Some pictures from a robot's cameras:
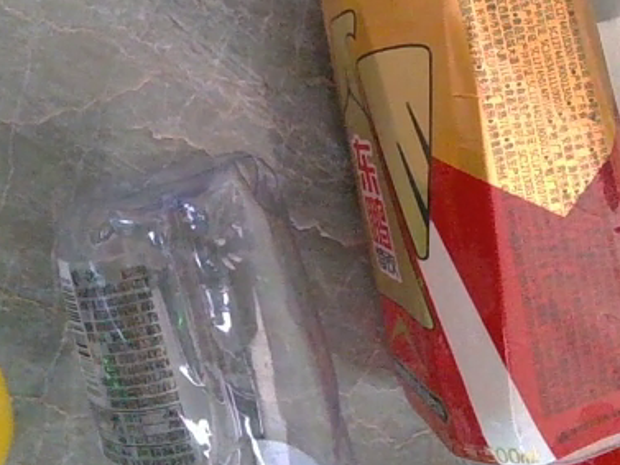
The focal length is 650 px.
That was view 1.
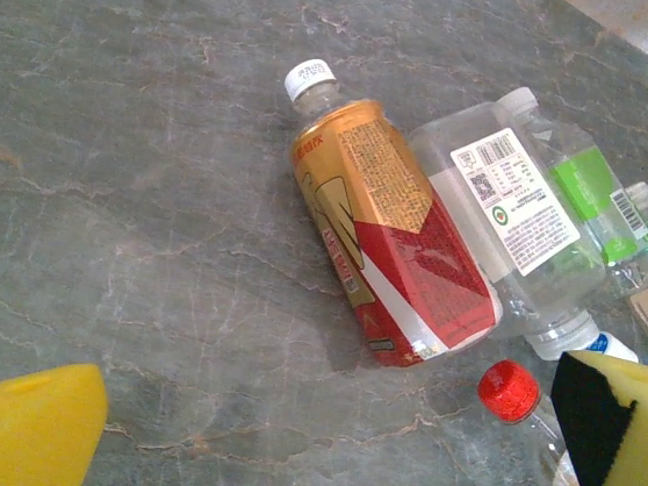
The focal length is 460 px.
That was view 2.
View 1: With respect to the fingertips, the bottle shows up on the right side of the frame.
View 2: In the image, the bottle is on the right.
